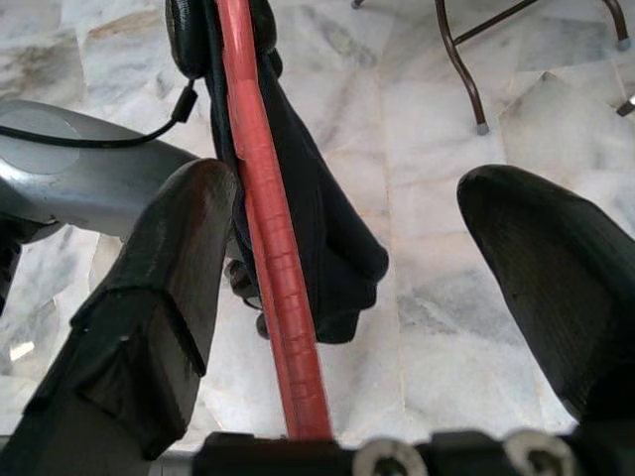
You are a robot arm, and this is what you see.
Depth-wise, which is further back, the point at <79, 178> or the point at <573, 93>?
Answer:
the point at <573, 93>
At what distance from the camera does the point at <519, 153> appear?
Answer:
around 36.7 inches
So how far away from us is the point at <155, 290> in this picture?
Answer:
around 2.4 inches
How far is the point at <429, 227> from me, looking through this camera?
Answer:
around 35.0 inches
